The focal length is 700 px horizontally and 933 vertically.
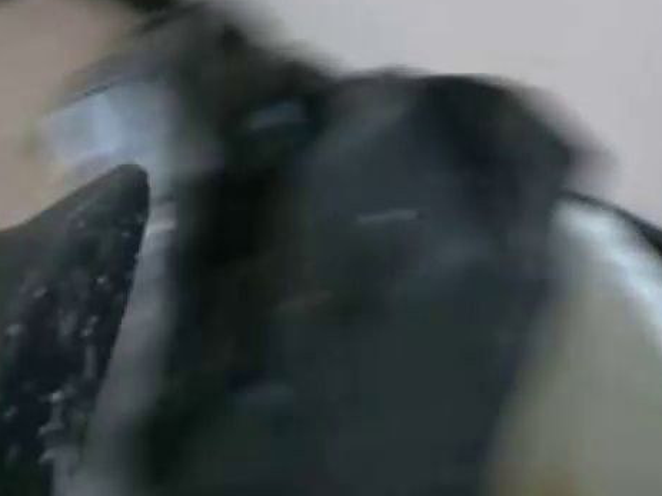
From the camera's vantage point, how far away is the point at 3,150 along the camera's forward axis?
823mm

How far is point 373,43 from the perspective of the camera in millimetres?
694

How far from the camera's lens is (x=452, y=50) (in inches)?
25.15

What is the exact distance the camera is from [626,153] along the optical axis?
0.59 m

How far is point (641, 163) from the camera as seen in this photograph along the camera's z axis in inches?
22.99

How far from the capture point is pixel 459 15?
608mm

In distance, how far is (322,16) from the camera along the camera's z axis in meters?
0.71

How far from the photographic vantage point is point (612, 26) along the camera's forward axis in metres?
0.53
